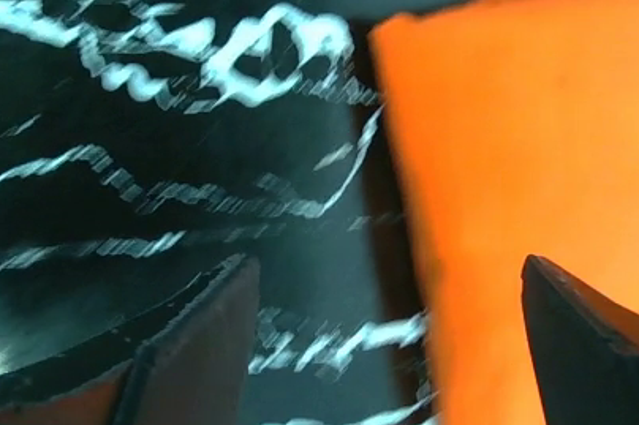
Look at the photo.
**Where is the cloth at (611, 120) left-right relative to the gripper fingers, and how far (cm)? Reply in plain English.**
Around 7.7 centimetres to the right.

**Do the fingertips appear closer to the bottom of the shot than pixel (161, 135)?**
Yes.

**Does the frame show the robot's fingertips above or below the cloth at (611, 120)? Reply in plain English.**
In the frame, the robot's fingertips are below the cloth at (611, 120).

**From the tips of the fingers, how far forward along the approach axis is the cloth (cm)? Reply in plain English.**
Roughly 7.4 centimetres.

